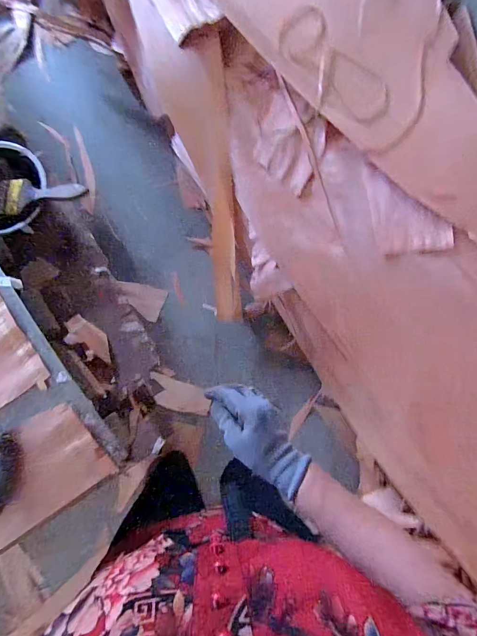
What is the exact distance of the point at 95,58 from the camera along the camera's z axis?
1.365 meters

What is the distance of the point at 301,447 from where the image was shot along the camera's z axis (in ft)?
3.971

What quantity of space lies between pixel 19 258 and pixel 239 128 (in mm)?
682

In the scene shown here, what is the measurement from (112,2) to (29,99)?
0.539 metres

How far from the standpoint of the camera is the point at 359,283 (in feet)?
2.968

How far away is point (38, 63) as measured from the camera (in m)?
1.348

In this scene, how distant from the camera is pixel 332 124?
2.808 feet

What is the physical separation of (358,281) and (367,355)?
211 millimetres

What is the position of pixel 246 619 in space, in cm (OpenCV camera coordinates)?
(0.5, 19.8, 21.7)

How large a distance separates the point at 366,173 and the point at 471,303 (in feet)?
1.362

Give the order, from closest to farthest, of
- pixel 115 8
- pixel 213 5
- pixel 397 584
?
pixel 397 584
pixel 213 5
pixel 115 8

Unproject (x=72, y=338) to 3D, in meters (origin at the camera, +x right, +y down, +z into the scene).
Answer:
(-0.285, 0.035, 0.571)

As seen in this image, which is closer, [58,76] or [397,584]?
[397,584]

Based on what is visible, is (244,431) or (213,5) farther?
(213,5)

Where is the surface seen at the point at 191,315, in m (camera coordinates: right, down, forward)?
(-0.177, -0.012, 1.255)

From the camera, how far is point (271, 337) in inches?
49.29

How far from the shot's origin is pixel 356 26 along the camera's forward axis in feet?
2.611

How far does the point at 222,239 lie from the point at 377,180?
0.487 metres

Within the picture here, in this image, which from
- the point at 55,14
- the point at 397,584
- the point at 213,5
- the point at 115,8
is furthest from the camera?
the point at 55,14

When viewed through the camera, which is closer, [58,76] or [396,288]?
[396,288]

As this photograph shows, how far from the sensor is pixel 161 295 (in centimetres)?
123.2

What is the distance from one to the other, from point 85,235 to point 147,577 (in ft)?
1.801

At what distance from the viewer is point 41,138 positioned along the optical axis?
4.265ft
